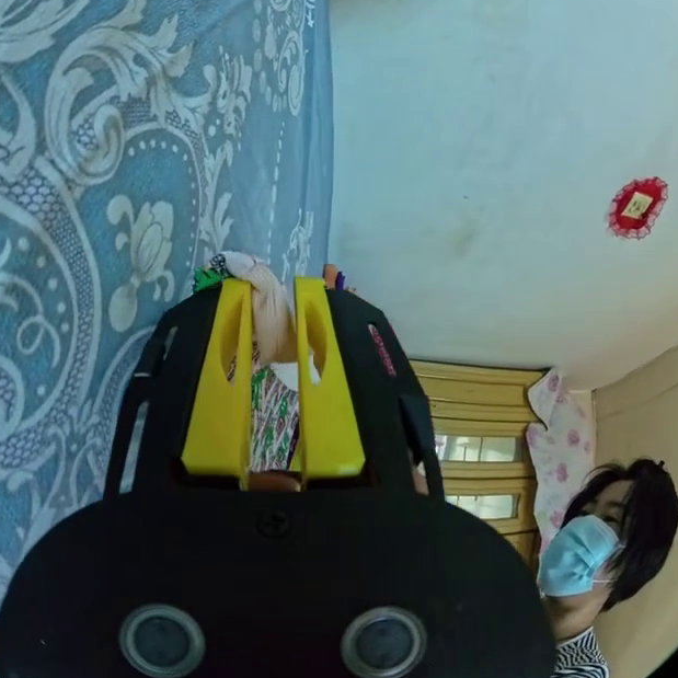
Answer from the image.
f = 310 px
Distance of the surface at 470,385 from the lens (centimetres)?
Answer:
about 246.2 centimetres
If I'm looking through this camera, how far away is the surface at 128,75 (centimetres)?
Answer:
about 7.8 centimetres
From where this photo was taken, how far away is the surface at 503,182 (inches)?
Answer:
about 36.8 inches
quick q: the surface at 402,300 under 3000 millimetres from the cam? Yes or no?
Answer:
yes
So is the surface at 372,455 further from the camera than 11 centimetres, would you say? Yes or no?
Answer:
no
